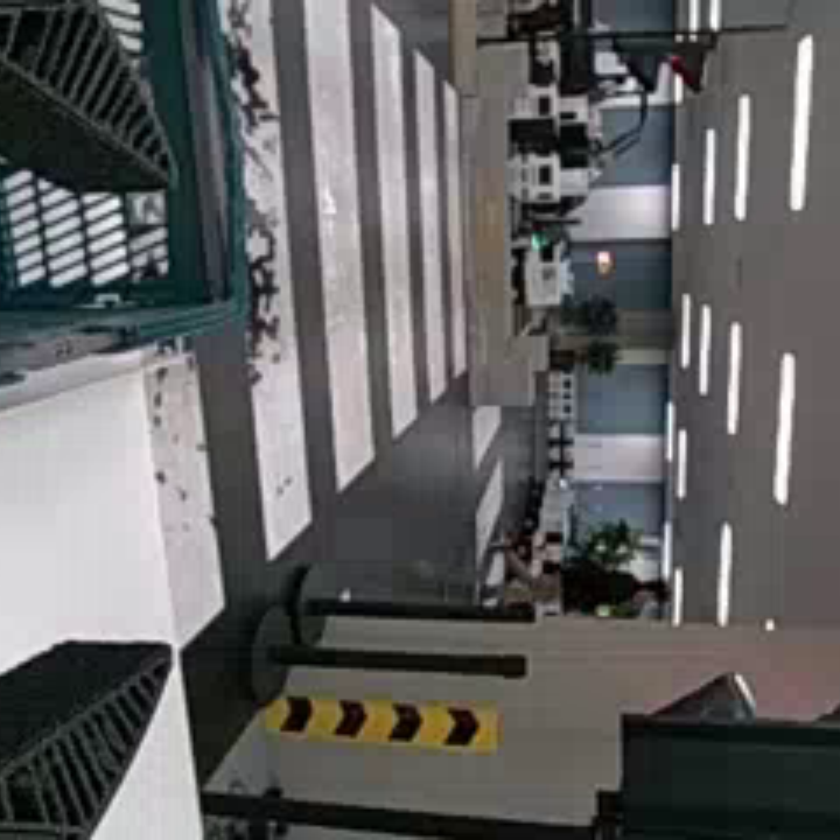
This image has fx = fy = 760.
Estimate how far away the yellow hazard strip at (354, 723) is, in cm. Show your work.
Actual span ≈ 76.9 cm
Opposite edges: (267, 720), (497, 730)
Span in the image = √((497 − 267)² + (730 − 720)²) = 230 px
Distance from the camera = focal length × actual span / span in the image = 760 × 76.9 / 230 = 254.1 cm
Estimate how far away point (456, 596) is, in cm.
597.3
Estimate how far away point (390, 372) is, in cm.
408.9
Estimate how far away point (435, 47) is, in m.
5.045
